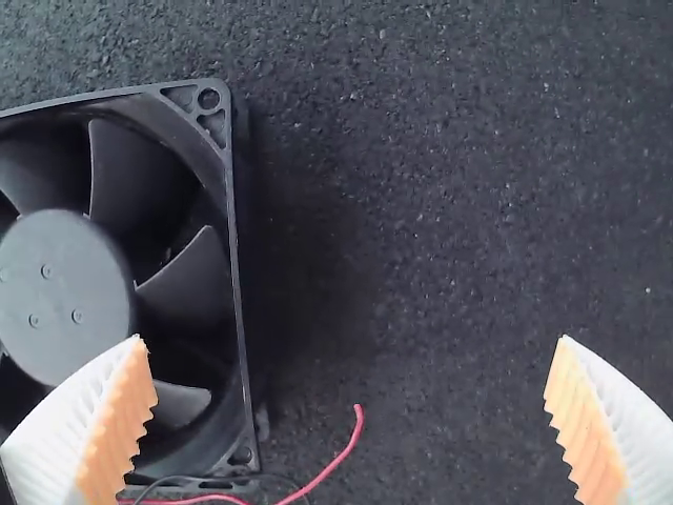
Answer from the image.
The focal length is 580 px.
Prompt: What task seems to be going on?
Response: The open gripper may be about to pick up a computer-style cooling fan or its wire.

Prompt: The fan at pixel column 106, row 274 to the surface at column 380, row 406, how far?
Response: Around 8.1cm.

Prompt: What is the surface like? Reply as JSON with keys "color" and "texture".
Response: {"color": "black", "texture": "rough and speckled"}

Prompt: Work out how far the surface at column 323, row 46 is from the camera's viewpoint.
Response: It's roughly 14.4cm from the lens.

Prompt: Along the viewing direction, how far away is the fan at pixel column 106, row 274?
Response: Roughly 11.9cm.

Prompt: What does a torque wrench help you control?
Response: How tightly a fastener is turned

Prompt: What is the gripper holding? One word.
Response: Nothing

